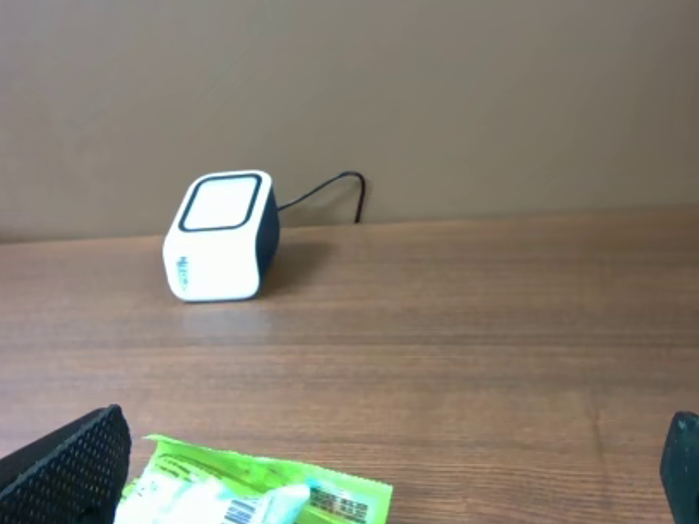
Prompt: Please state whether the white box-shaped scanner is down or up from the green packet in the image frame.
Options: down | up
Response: up

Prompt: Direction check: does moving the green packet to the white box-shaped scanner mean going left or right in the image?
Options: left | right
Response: left

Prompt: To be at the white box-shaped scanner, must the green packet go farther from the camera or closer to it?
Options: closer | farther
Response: farther

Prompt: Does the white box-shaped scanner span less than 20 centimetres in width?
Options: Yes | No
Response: Yes

